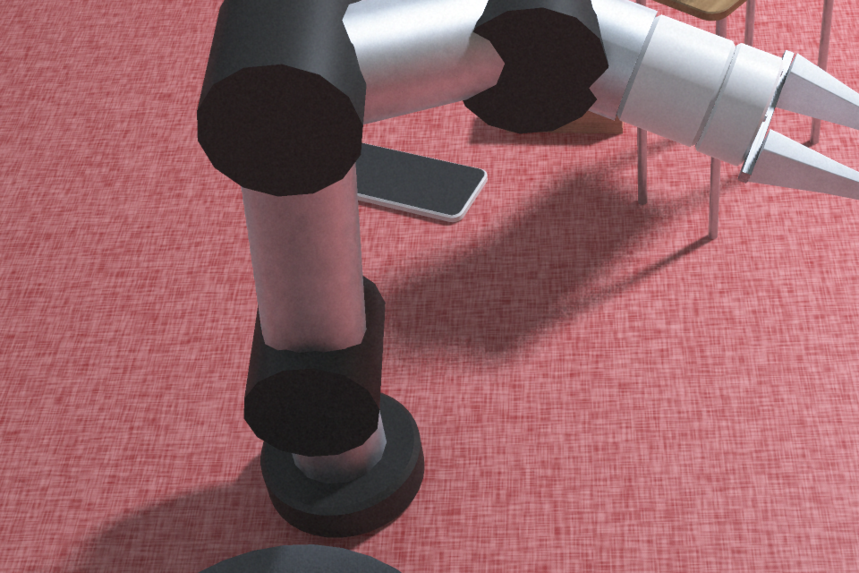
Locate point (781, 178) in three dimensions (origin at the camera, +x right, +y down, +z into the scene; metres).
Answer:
(0.208, -0.064, 0.810)

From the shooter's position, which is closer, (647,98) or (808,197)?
(647,98)

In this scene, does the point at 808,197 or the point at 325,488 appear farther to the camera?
the point at 808,197

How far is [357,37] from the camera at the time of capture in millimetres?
754

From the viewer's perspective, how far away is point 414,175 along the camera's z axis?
1.250 meters

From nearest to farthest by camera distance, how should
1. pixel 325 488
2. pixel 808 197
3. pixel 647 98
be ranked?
1. pixel 647 98
2. pixel 325 488
3. pixel 808 197

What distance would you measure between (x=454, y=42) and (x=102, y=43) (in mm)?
802

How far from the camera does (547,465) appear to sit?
1.011 m

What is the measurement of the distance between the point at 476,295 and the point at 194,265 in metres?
0.256

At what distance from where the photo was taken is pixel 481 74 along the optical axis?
0.795 metres

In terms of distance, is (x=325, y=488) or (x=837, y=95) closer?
(x=837, y=95)

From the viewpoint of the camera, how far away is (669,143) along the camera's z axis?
125.3cm

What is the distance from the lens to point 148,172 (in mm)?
1312

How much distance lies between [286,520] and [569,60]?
40.5 cm

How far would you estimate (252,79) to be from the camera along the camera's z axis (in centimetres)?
71.2

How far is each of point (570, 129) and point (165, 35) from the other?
0.477 m

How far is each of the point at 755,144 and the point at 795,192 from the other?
402 millimetres

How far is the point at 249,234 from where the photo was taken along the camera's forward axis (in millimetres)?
837

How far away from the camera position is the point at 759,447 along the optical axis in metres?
1.000

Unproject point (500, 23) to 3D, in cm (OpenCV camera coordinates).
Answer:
(4.0, -14.9, 77.8)

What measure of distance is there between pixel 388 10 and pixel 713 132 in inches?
7.93

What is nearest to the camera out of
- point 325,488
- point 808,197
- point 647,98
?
point 647,98

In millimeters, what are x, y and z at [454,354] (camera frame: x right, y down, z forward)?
(20, 55, 1099)
